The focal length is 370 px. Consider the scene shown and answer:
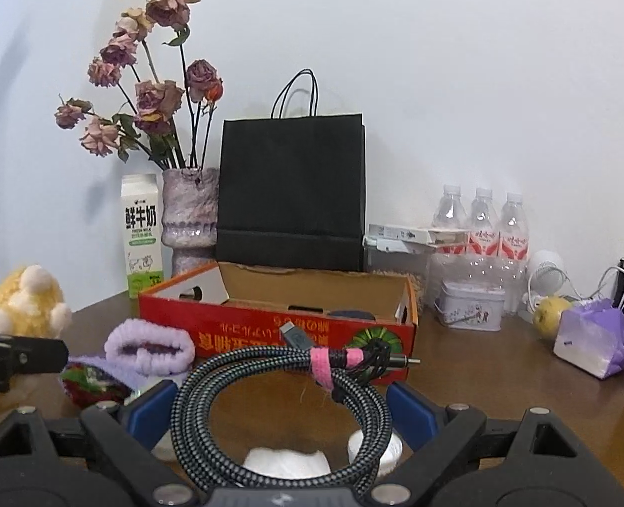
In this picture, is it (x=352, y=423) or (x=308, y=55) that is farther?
(x=308, y=55)

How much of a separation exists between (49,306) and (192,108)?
1.610 ft

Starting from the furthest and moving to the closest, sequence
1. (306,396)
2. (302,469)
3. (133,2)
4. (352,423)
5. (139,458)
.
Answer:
(133,2)
(306,396)
(352,423)
(302,469)
(139,458)

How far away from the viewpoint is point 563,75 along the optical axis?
565 mm

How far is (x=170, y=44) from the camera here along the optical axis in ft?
1.533

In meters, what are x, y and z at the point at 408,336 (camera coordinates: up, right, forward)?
(-0.081, 0.097, 0.356)

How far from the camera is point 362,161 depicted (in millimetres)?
571

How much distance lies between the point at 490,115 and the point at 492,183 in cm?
13.3

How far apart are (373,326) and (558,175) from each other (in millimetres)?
543

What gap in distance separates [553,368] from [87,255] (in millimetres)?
1050

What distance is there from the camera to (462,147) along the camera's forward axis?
25.36 inches

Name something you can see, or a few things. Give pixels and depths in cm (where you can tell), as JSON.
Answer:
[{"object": "coiled braided USB cable", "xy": [282, 417]}, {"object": "purple vase", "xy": [188, 217], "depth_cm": 64.4}]

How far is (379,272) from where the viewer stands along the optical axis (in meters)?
0.609

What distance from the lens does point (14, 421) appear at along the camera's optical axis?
2.38 inches

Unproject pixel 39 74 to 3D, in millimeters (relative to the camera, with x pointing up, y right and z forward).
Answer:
(599, -827, 830)

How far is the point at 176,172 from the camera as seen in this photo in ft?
2.073

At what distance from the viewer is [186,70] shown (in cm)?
53.9

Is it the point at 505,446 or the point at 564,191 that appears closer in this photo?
the point at 505,446
